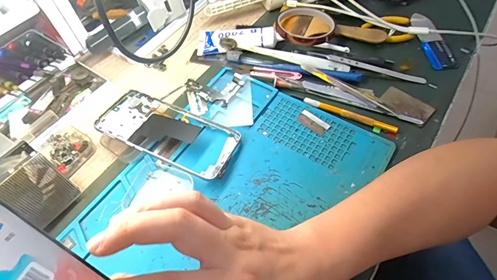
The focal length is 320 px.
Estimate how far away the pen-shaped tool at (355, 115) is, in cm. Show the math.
Edges: (303, 99), (398, 131)
Real span across the view ≈ 12.3 cm
Span in the image = √((398 - 303)² + (131 - 99)²) = 100 px
Distance = focal length × real span / span in the image = 320 × 12.3 / 100 = 39.4 cm
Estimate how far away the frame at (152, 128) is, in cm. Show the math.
Edges: (106, 109), (230, 160)
Real span across the view ≈ 16.0 cm
Span in the image = √((230 - 106)² + (160 - 109)²) = 134 px
Distance = focal length × real span / span in the image = 320 × 16.0 / 134 = 38.2 cm
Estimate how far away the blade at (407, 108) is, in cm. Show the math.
Edges: (381, 95), (428, 119)
Real span across the view ≈ 6.5 cm
Span in the image = √((428 - 381)² + (119 - 95)²) = 53 px
Distance = focal length × real span / span in the image = 320 × 6.5 / 53 = 39.2 cm
